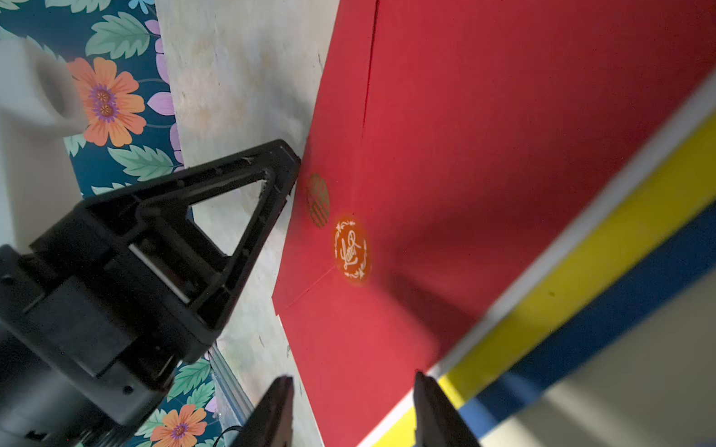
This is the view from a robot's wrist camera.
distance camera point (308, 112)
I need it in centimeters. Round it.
16
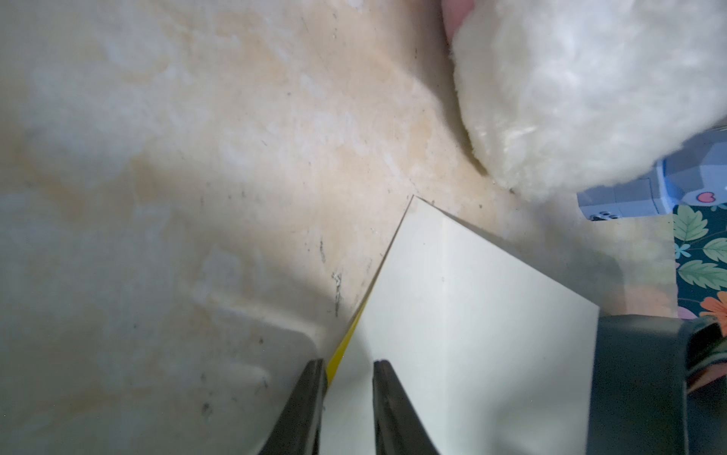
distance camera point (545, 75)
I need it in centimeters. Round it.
8
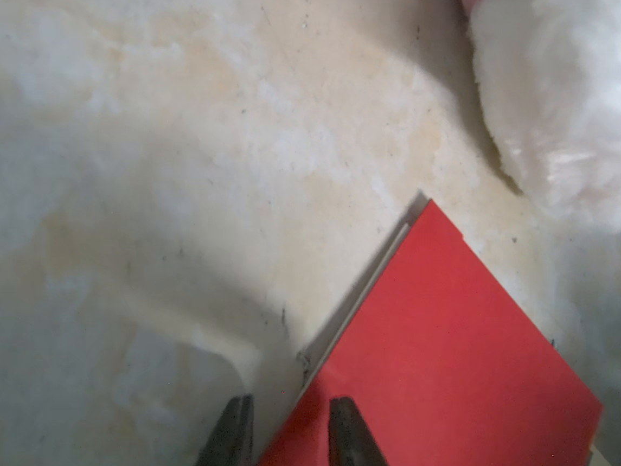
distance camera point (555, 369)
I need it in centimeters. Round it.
15
